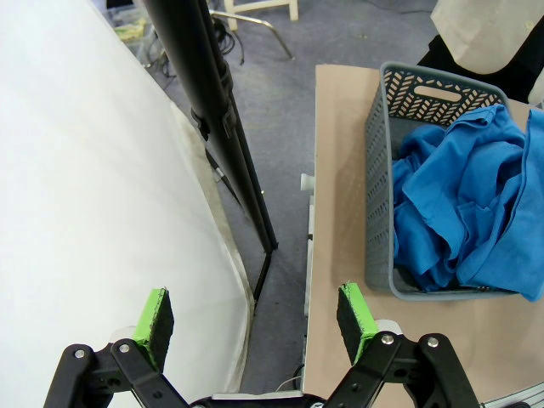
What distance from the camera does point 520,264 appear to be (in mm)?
265

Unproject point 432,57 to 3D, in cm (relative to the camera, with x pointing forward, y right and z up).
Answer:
(77.7, 49.1, 45.5)

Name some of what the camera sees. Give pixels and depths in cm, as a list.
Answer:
- black stand (222,127): 23.0 cm

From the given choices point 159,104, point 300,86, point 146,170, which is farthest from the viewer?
point 300,86

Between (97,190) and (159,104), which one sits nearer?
(97,190)

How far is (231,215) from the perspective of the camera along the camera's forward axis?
4.472ft

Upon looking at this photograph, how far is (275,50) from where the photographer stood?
1.587m

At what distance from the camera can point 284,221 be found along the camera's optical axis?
1.354m

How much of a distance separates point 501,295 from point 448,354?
1.000ft

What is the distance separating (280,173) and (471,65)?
0.948 metres

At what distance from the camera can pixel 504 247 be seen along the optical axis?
0.273 metres

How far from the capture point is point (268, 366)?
46.78 inches

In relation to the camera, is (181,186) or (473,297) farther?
(181,186)

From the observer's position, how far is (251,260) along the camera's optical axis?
1314 mm

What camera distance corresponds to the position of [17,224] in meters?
0.265

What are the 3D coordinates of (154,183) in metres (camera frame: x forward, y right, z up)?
(0.770, -0.307, 0.061)

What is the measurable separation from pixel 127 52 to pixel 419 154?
44.64 inches

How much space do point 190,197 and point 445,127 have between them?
855 millimetres
